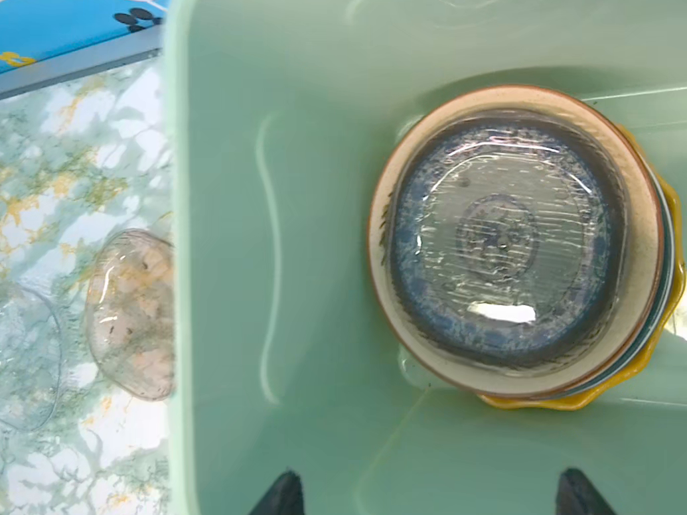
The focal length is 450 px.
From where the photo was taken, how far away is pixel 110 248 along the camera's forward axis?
1.612 feet

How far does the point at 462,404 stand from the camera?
11.94 inches

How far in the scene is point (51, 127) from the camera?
0.531m

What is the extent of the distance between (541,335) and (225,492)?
7.12 inches

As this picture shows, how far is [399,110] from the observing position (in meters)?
0.302

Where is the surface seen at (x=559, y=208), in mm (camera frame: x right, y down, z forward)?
(128, -27, 243)

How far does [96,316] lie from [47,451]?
0.510 feet

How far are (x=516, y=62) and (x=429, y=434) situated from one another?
0.700ft

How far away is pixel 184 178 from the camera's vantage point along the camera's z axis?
191 millimetres

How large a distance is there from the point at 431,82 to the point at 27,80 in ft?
1.618

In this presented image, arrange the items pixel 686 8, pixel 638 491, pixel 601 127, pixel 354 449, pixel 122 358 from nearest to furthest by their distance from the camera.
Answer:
pixel 686 8 → pixel 638 491 → pixel 601 127 → pixel 354 449 → pixel 122 358

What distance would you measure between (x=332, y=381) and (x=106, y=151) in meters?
0.358

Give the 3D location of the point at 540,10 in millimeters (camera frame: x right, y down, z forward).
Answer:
(92, -107, 190)

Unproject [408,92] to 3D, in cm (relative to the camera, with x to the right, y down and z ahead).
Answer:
(4.4, -10.0, 28.1)

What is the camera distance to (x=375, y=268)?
0.290 meters

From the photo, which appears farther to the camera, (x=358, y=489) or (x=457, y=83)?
(x=457, y=83)

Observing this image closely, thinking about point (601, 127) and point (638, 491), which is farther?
point (601, 127)

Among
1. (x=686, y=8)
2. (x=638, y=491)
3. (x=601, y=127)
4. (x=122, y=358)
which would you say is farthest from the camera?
(x=122, y=358)

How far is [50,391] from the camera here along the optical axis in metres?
0.535

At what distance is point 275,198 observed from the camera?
23.0 centimetres

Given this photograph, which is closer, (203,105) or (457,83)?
(203,105)

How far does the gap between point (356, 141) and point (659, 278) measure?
0.195 metres

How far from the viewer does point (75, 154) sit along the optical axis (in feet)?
1.685
